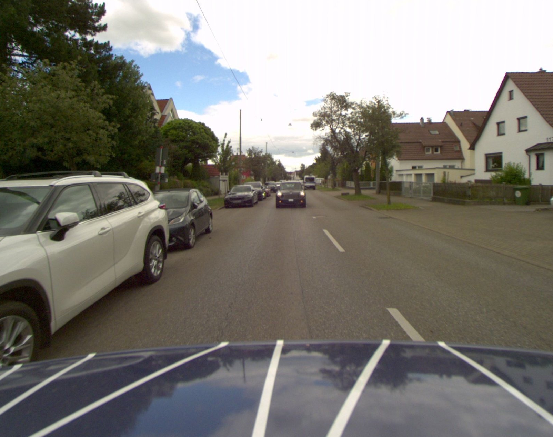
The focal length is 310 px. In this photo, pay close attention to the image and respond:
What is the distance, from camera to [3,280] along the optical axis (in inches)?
97.2

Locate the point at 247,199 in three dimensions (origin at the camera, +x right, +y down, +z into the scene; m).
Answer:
(-1.80, -1.25, 19.48)

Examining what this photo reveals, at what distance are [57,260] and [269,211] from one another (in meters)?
14.1

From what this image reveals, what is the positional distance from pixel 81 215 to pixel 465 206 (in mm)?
16591

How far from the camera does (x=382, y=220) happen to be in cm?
1343

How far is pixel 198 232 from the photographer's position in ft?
28.0

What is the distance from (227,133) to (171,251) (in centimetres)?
2114

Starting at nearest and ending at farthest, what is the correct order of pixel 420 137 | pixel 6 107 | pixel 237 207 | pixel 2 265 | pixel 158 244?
pixel 2 265
pixel 158 244
pixel 6 107
pixel 237 207
pixel 420 137

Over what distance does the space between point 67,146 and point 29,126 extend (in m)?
0.89

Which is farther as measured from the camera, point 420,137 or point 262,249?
point 420,137

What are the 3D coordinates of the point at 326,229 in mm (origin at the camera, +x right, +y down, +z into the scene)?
(1705, 349, 10799)

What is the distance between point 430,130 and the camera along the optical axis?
46.8m

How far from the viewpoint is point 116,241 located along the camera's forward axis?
4090mm

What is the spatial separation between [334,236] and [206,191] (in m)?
24.4

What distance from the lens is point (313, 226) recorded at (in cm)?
1144

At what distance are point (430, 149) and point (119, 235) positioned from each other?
4891 cm

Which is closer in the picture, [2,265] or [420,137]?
[2,265]

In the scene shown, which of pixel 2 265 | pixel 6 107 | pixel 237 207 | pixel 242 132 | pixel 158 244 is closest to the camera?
pixel 2 265

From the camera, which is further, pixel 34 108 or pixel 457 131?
pixel 457 131

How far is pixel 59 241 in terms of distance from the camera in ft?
9.87

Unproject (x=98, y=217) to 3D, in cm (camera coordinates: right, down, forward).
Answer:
(-221, -2, 395)

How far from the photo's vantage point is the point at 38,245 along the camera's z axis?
290cm

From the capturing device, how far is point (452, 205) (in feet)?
54.9
